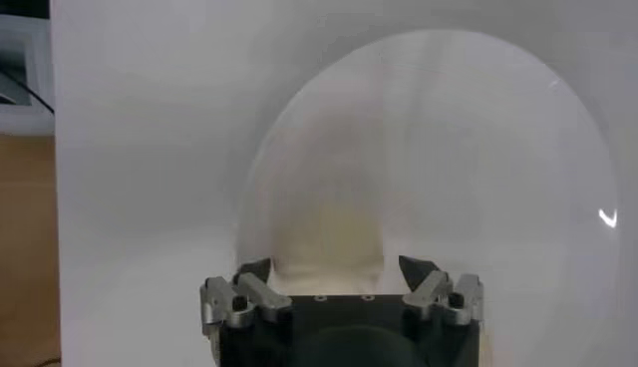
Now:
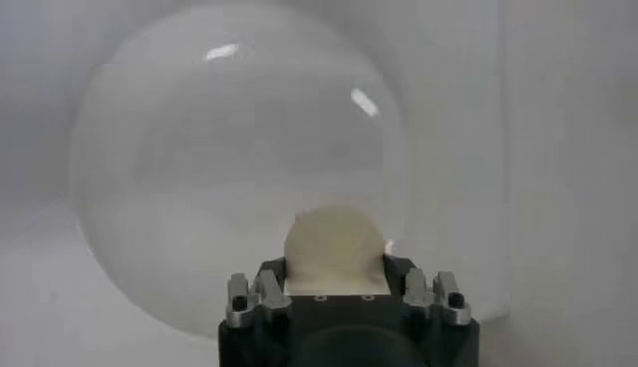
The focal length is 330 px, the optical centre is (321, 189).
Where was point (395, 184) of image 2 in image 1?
[583, 271]
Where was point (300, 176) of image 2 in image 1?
[475, 250]
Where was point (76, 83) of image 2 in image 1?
[246, 120]
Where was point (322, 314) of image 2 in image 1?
on the gripper
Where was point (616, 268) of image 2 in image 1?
out of view
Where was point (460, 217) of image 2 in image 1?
out of view
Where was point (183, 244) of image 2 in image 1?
hidden
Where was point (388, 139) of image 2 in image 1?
[585, 214]
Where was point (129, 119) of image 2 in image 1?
[298, 167]
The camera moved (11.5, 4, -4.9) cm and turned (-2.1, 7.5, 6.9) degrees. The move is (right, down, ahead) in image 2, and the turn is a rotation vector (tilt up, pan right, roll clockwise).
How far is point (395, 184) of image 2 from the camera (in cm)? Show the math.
Match in image 1: (583, 271)
Lens distortion: small
Without the rotation = (583, 271) rotated by (2.1, -7.5, -6.9) degrees = (524, 225)
Disparity in x = 524 − 395 = 129 px
Pixels from centre = 524 − 321 = 203 px
Depth = (focal length × move right − pixels from centre × move ahead) / disparity = (330 × 11.5 − 203 × (-4.9)) / 129 = (3795 − (-994.7)) / 129 = 4789.7 / 129 = 37.1 cm
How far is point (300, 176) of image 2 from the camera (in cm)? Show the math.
Match in image 1: (475, 250)
Lens distortion: small
Without the rotation = (475, 250) rotated by (2.1, -7.5, -6.9) degrees = (430, 219)
Disparity in x = 430 − 300 = 130 px
Pixels from centre = 430 − 321 = 109 px
Depth = (focal length × move right − pixels from centre × move ahead) / disparity = (330 × 11.5 − 109 × (-4.9)) / 130 = (3795 − (-534.1)) / 130 = 4329.1 / 130 = 33.3 cm
